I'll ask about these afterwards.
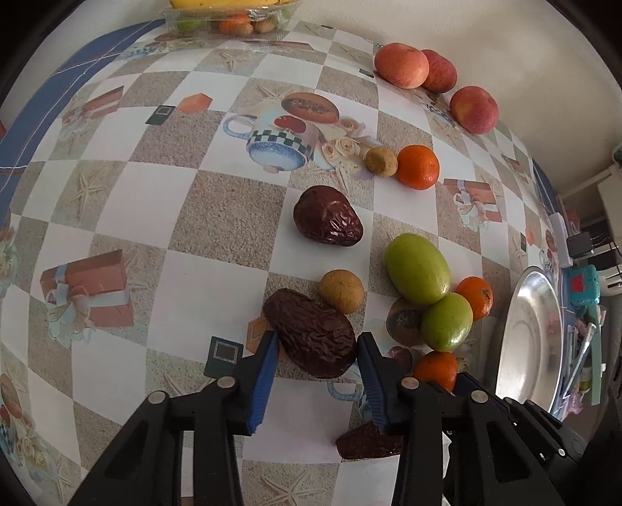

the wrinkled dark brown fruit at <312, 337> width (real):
1.4 inches
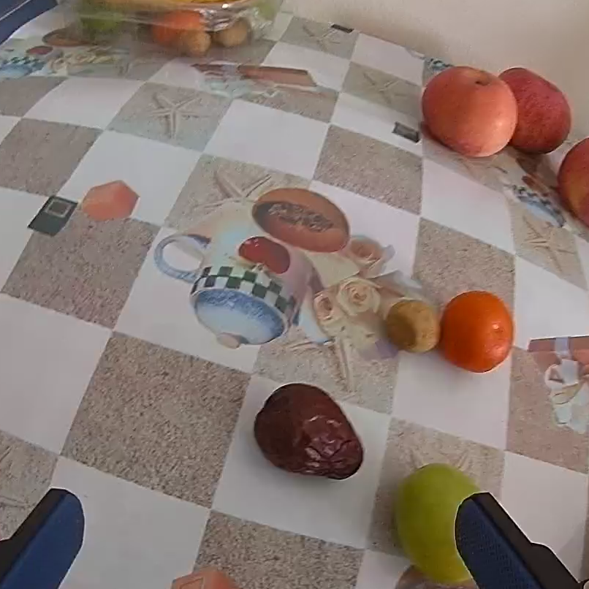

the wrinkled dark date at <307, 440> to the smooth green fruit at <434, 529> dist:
2.3 inches
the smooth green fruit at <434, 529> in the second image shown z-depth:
5.8 inches
